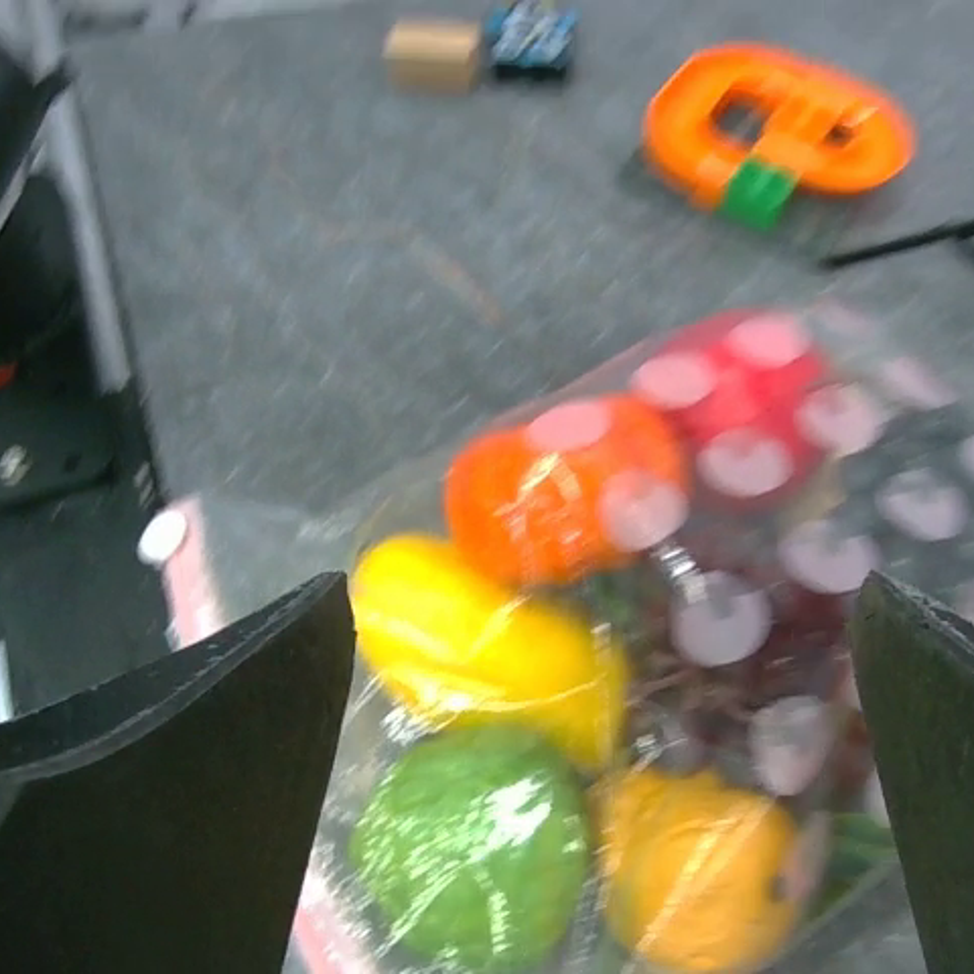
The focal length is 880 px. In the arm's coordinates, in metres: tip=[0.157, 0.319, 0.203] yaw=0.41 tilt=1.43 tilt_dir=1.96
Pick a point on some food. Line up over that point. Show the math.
Food: at (473, 830)
Spot straight below the gripper: (557, 766)
Gap right in the image ≈ -0.022 m
Gap up in the image ≈ -0.019 m
Image right, in the arm's axes = (cos(yaw), sin(yaw)) = (cos(0.41), sin(0.41)) = (0.917, 0.399)
Image up, in the arm's axes = (-sin(yaw), cos(yaw)) = (-0.399, 0.917)
Move = gap right × image right + gap up × image up = -0.022 × (0.917, 0.399) + (-0.019) × (-0.399, 0.917) = (-0.013, -0.026) m
Goal = tip + move = (0.157, 0.319) + (-0.013, -0.026) = (0.144, 0.293) m
Distance to move = √((-0.013)² + (-0.026)²) = 0.029 m
Already lined up (within 0.02 m)? 0.029 ≥ 0.02, so no
